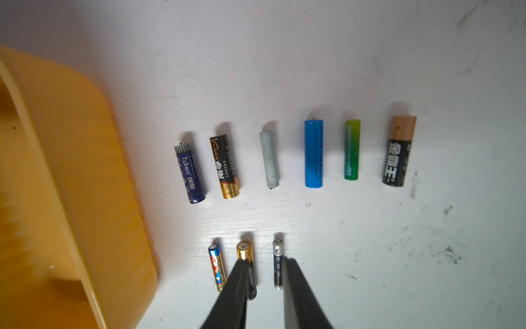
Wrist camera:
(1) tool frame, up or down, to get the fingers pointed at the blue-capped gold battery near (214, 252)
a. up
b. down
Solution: b.
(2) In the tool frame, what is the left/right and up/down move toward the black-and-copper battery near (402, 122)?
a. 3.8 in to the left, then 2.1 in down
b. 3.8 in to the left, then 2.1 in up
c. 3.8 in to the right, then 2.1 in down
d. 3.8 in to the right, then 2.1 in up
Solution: d.
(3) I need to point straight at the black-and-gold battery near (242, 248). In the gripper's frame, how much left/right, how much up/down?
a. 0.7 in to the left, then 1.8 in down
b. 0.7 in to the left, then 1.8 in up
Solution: a.
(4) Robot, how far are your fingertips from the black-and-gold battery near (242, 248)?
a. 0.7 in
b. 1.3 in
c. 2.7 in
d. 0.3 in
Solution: c.
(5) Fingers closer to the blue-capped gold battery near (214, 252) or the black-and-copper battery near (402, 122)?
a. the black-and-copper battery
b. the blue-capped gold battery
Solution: b.
